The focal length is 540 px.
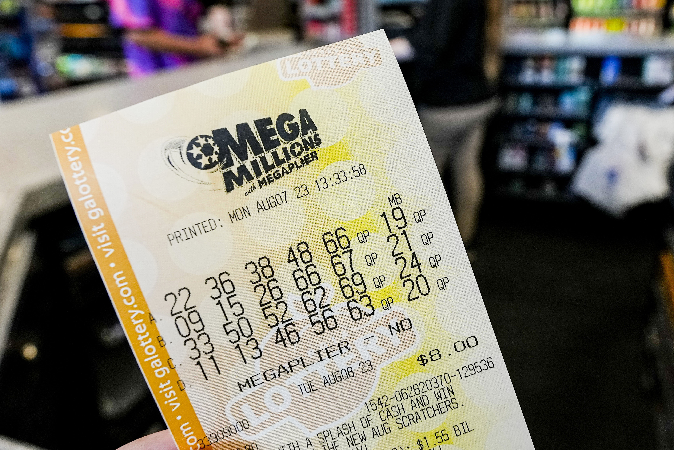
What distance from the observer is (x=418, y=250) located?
1.48 ft

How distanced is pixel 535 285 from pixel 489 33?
1586 mm

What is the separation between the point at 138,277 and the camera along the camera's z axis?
1.36 feet

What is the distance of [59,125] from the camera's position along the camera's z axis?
185 cm

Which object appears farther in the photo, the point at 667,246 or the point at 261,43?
the point at 261,43

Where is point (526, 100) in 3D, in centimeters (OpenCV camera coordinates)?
(144, -95, 409)

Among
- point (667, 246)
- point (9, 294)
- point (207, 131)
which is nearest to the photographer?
point (207, 131)

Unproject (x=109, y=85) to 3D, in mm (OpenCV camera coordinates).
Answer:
(-1168, -714, 2743)

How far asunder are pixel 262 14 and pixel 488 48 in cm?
237

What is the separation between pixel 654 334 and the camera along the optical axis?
253cm

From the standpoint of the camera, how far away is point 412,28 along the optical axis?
282 cm

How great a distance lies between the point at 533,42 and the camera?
3.91 meters

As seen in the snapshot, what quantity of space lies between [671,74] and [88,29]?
7.03 meters

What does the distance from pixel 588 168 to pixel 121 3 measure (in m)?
3.18

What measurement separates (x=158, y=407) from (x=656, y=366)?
258 centimetres

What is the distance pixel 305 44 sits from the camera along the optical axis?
12.1 ft

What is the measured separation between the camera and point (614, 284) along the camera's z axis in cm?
341

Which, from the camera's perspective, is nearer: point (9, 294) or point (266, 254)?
point (266, 254)

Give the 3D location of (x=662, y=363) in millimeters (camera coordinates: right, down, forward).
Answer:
(1356, 573, 2291)

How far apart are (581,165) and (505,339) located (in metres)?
1.83

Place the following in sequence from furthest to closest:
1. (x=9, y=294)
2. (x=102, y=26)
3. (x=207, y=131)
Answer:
(x=102, y=26) > (x=9, y=294) > (x=207, y=131)

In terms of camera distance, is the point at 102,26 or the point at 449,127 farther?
the point at 102,26

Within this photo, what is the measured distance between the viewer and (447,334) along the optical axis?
1.50 ft
